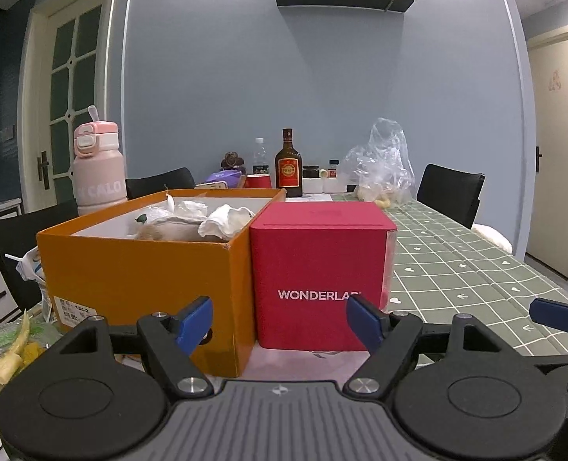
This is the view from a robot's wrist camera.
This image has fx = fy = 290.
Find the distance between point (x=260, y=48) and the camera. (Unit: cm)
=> 106.4 cm
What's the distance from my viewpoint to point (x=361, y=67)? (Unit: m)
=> 1.068 m
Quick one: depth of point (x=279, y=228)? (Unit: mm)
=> 224 mm
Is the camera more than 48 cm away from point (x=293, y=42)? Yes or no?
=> yes
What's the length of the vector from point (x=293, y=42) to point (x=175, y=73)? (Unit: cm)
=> 53.5 cm
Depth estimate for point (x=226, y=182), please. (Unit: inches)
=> 38.5 in
